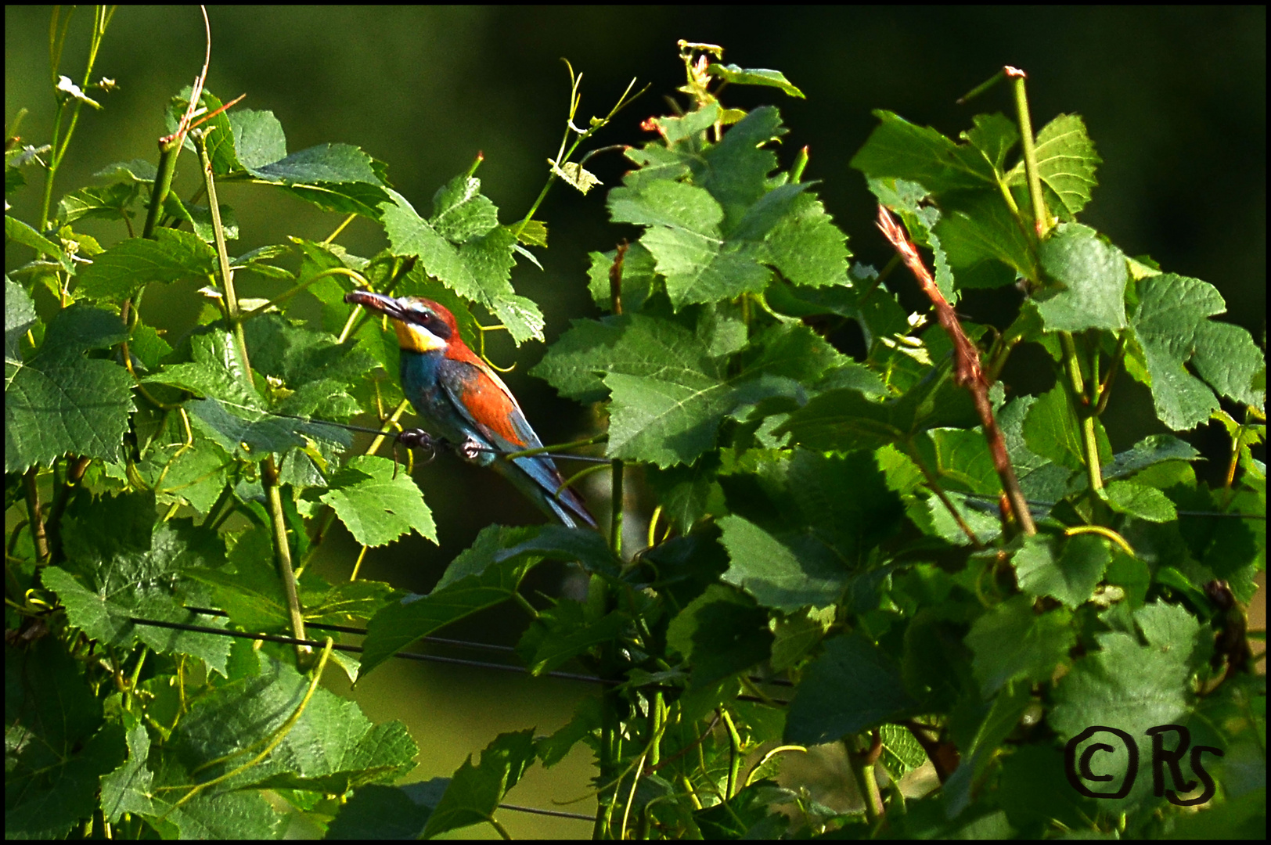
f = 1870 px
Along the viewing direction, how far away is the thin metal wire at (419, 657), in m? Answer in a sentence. The thin metal wire at (419, 657) lies at roughly 1.37m from the camera.
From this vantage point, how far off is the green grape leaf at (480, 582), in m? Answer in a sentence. The green grape leaf at (480, 582) lies at roughly 1.33m from the camera.
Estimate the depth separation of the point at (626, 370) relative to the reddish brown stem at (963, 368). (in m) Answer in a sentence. How much farther the point at (626, 370) is than the reddish brown stem at (963, 368) from the camera: 0.20m.
